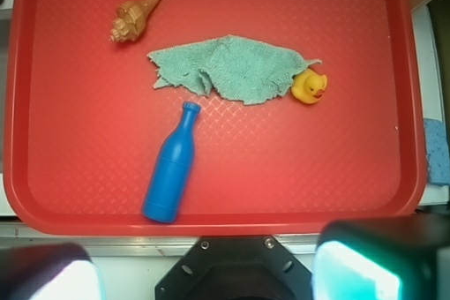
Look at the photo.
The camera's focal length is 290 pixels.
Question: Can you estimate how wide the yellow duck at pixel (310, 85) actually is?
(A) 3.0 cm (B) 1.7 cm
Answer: A

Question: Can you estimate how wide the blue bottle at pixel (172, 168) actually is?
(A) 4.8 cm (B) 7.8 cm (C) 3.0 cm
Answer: C

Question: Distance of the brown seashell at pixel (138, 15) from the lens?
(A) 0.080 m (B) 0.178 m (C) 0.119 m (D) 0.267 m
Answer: D

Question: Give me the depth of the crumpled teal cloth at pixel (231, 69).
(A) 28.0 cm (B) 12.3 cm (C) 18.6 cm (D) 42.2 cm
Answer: A

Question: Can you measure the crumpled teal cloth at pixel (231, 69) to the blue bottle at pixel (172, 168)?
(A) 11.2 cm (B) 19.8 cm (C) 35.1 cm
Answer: A

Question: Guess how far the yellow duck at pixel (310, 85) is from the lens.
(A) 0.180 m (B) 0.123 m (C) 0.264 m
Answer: C

